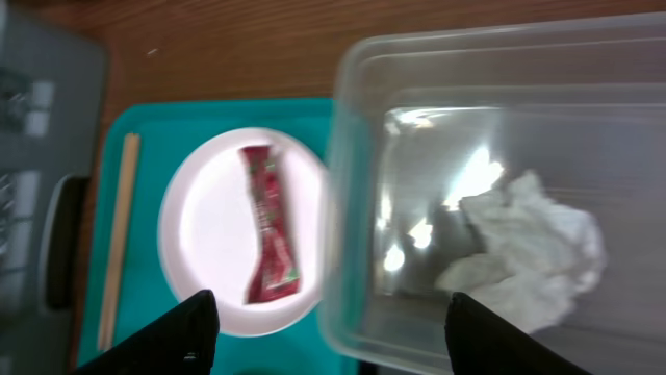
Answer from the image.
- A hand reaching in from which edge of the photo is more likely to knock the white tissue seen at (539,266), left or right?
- right
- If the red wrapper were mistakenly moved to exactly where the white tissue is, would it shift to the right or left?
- right
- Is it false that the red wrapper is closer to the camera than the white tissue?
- yes
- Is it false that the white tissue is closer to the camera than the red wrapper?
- no
